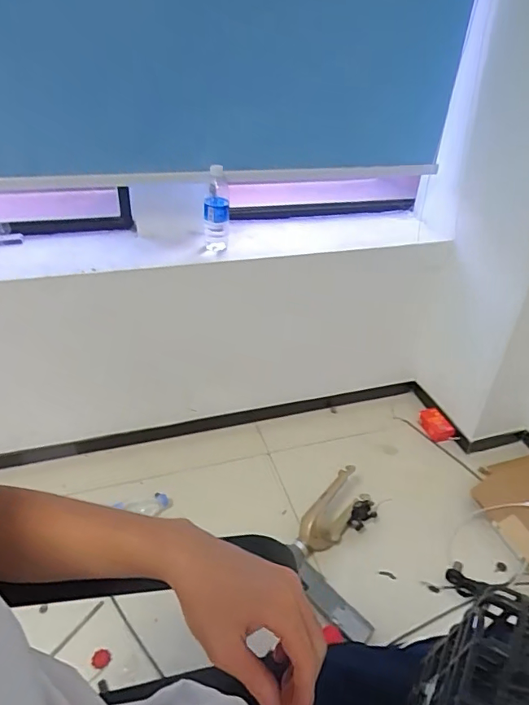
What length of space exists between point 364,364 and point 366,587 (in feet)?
2.330

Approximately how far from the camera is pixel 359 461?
1376mm

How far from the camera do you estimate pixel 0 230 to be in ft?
3.941

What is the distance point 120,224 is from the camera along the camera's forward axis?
129.7 cm

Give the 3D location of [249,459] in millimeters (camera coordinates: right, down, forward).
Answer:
(-44, 314, 1392)

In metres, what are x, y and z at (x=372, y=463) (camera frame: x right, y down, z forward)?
(0.314, 0.323, 1.380)

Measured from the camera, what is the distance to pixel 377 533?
1.183 m

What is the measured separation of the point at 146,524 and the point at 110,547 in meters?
0.031

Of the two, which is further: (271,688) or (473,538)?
(473,538)

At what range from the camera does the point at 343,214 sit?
4.949ft

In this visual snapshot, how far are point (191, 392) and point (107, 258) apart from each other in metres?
0.444

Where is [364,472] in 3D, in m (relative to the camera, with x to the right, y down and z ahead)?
(0.283, 0.340, 1.346)

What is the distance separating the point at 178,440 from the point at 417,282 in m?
0.887

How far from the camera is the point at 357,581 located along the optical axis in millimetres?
1101

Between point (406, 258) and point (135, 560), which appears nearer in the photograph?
point (135, 560)

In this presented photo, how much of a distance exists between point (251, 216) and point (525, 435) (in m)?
1.066

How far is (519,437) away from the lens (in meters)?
1.460

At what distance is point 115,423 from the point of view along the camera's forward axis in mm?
1346

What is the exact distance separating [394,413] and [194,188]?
947mm

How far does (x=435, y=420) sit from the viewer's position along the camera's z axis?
149.7 cm

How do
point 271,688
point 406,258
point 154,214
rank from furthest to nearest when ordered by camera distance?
point 406,258
point 154,214
point 271,688

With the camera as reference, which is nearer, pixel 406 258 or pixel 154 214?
pixel 154 214

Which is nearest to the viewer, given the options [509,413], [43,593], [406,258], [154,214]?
[43,593]
